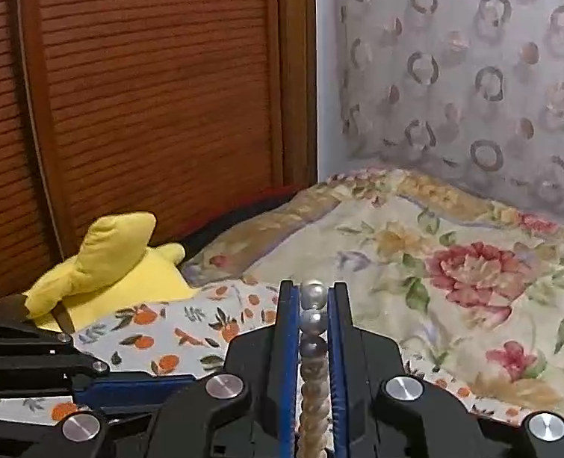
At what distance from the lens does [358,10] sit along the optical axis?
6.575 feet

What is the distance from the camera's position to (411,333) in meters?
0.850

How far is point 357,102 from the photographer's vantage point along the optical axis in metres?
2.216

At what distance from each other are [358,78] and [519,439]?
226.1cm

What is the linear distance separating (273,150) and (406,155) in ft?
3.314

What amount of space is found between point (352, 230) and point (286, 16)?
64.1cm

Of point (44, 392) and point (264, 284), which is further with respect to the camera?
point (264, 284)

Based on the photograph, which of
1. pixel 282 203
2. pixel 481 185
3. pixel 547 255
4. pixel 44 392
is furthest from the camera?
pixel 481 185

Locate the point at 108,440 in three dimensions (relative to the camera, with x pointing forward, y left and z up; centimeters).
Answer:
(7.1, 3.1, -3.7)

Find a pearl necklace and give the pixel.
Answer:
(314, 427)

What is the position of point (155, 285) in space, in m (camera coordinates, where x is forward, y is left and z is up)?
(0.713, 0.201, -0.092)

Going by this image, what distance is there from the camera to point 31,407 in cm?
37.8

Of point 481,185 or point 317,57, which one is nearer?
point 481,185

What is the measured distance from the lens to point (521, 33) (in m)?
1.578

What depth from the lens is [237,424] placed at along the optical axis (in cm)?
7.8

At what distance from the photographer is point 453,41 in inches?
70.19

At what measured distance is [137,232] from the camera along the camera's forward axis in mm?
675

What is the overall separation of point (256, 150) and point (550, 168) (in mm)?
1289
